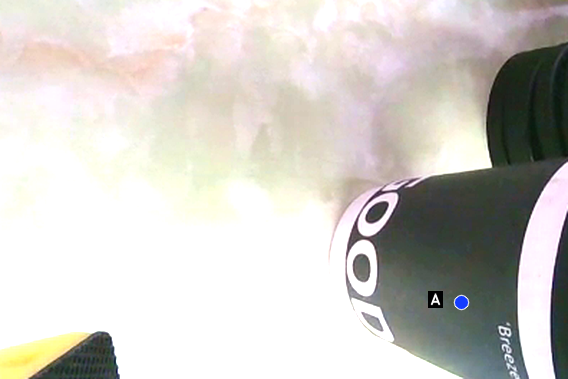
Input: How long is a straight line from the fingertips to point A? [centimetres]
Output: Approximately 7 centimetres
